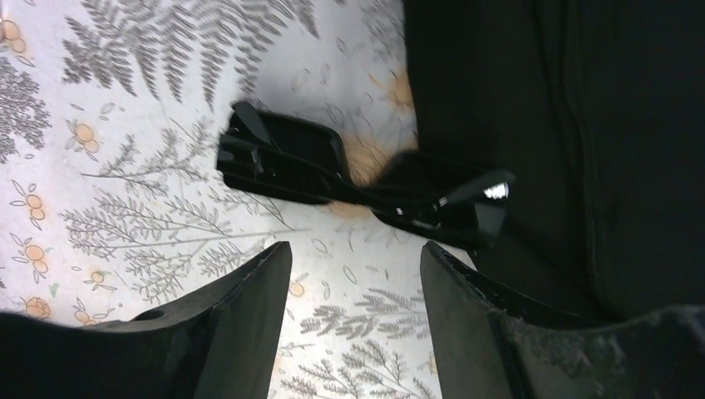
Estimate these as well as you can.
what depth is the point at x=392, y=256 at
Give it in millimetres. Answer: 206
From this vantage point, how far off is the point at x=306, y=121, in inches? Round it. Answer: 7
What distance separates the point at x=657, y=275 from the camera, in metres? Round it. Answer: 0.15
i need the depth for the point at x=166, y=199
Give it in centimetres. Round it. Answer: 21
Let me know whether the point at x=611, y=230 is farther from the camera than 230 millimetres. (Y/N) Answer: N
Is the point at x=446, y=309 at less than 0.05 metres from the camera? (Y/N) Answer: N
